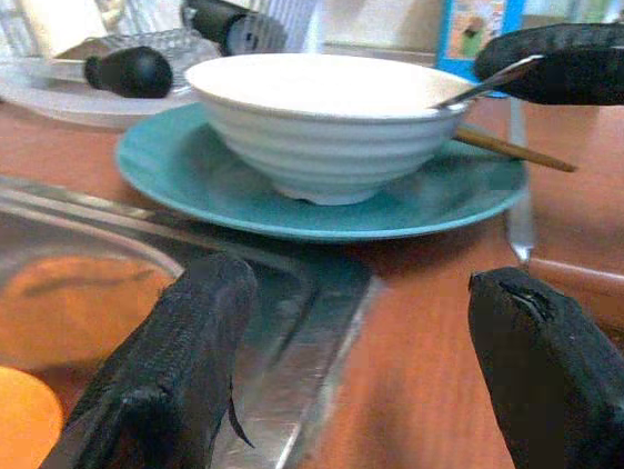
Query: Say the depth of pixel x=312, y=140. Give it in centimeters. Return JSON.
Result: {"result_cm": 19.8}
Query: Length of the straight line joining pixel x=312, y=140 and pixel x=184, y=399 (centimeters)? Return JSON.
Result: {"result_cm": 15.3}
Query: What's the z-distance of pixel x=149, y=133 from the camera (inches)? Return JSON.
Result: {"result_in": 11.0}
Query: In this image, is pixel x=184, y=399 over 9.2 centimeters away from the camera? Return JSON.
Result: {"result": false}
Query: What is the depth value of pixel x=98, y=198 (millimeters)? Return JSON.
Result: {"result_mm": 283}
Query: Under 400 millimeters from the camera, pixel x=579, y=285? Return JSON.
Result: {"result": true}
